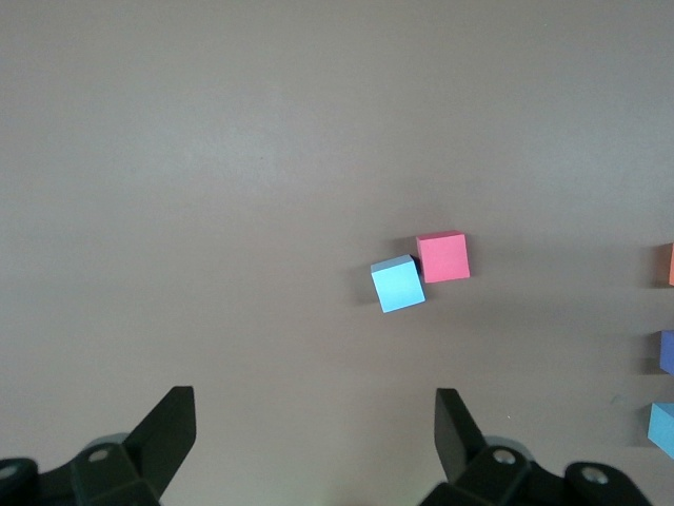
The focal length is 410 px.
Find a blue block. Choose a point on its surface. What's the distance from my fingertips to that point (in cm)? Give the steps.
Where the fingertips would meet: pixel (314, 412), depth ~ 16.4 cm
Blue block: pixel (396, 279), depth ~ 55.9 cm
Ahead = object depth - fingertip depth = 55.9 - 16.4 = 39.5 cm
Right of the fingertips ~ 8.7 cm
Down from the fingertips ~ -3.2 cm
Straight-line distance = sqrt(ahead**2 + right**2 + down**2) = sqrt(39.5**2 + 8.7**2 + (-3.2)**2) = 40.6 cm
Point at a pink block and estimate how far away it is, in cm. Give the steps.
Pixel: (443, 253)
Edge pixels: (420, 259), (467, 253)
Apparent size = sqrt((467 - 420)**2 + (259 - 253)**2) = 47 px
True size ~ 6.3 cm
Depth = focal length * true size / apparent size = 410 * 6.3 / 47 = 55.0 cm
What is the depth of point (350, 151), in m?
0.60
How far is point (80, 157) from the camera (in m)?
0.62
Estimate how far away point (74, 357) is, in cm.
67.1
